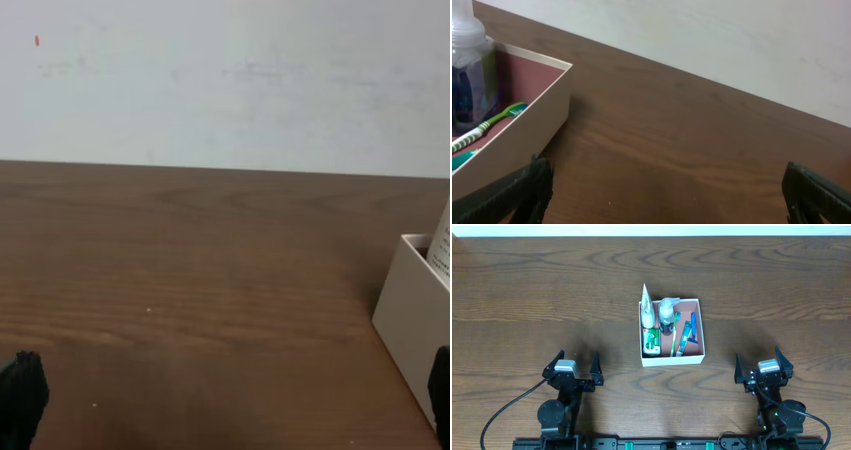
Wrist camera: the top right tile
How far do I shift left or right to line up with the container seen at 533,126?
left 13.7 cm
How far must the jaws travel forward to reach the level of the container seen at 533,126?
12.7 cm
